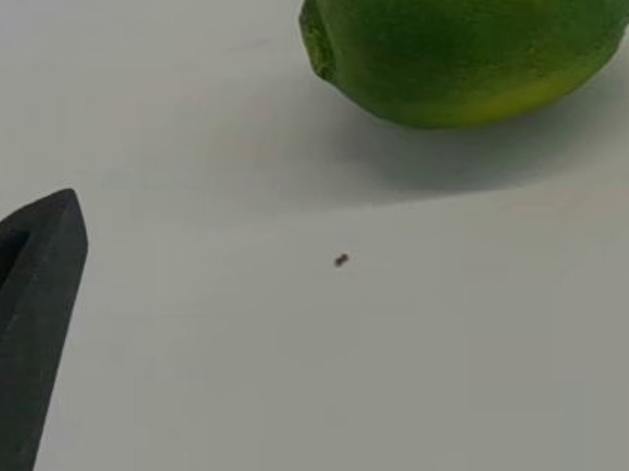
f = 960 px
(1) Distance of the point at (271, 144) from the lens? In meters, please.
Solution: Approx. 0.272 m
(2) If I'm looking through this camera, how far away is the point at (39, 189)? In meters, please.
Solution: Approx. 0.281 m
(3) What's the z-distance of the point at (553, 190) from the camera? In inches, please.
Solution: Approx. 9.3 in
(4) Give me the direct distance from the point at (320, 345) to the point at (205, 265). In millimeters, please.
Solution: Approx. 42 mm
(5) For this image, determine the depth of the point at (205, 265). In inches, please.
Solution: Approx. 9.7 in
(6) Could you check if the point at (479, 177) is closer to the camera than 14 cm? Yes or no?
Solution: No
